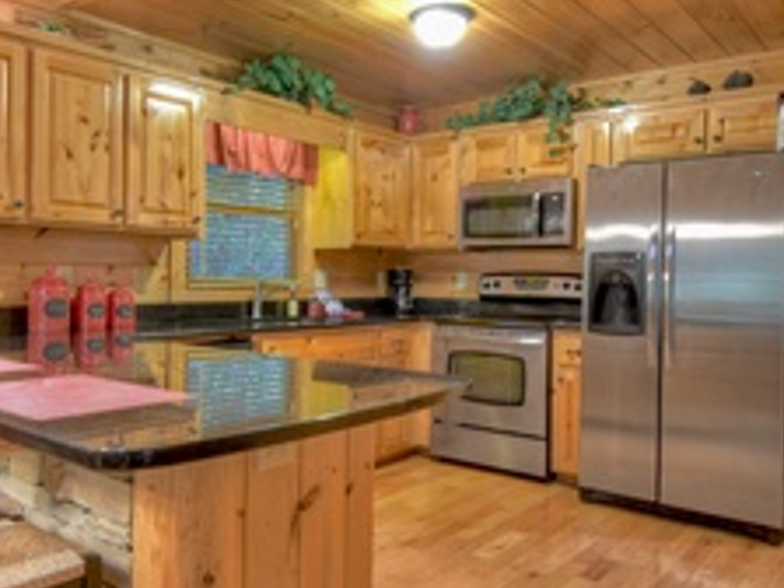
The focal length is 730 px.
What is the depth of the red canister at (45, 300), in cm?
319.3
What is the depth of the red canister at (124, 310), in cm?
343.2
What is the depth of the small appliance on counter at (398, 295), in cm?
541.4
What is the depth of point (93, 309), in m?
3.315
